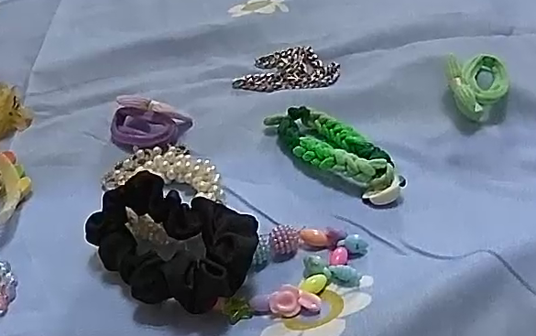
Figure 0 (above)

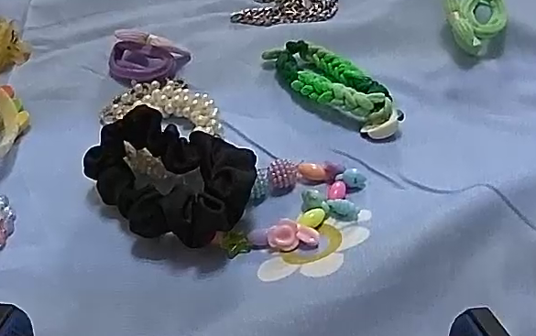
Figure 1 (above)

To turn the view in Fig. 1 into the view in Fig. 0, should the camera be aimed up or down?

up

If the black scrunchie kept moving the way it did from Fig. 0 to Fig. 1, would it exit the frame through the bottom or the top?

the top

